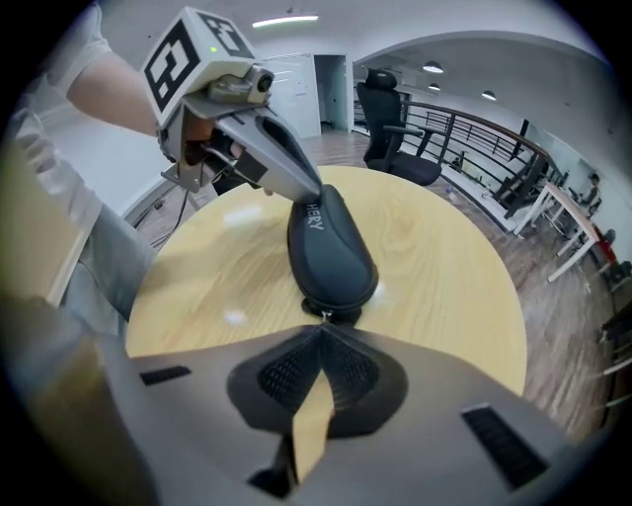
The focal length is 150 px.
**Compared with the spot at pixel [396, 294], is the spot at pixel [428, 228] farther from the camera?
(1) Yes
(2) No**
1

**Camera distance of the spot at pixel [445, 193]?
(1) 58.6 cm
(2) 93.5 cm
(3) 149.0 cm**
3

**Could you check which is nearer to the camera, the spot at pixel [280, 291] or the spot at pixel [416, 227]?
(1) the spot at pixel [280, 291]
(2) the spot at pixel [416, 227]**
1

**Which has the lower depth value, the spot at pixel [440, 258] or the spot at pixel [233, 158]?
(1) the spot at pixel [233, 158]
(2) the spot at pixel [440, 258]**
1

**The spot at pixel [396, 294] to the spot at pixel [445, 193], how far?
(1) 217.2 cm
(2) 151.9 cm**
1

